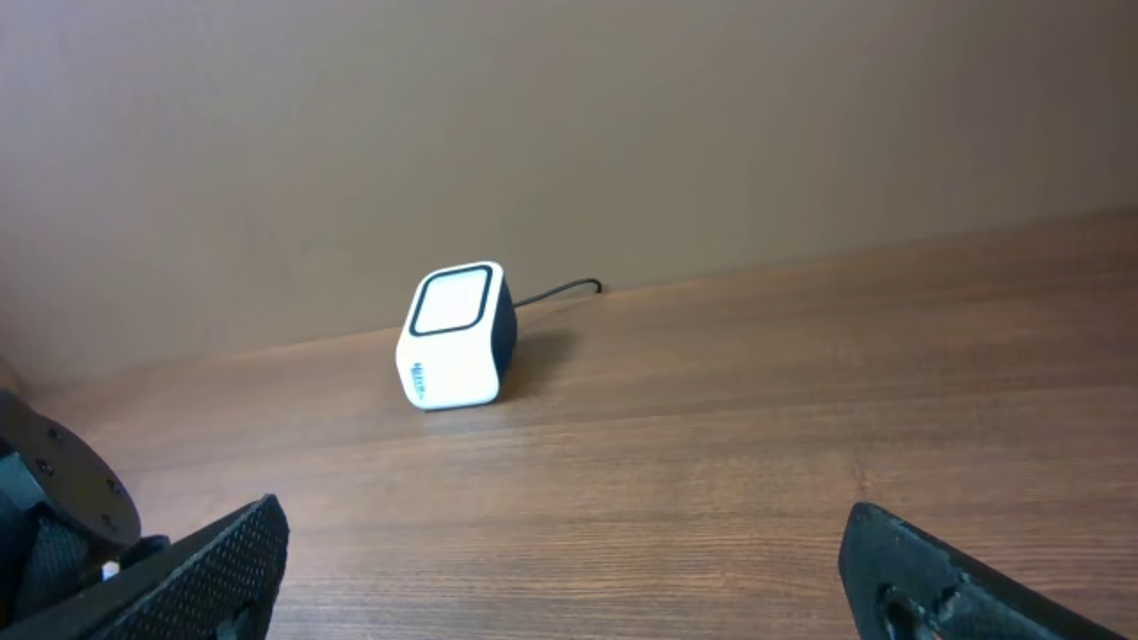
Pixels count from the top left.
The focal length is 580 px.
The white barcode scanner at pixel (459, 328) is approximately 10.4 centimeters in width.
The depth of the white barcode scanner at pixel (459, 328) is 49.5 centimeters.
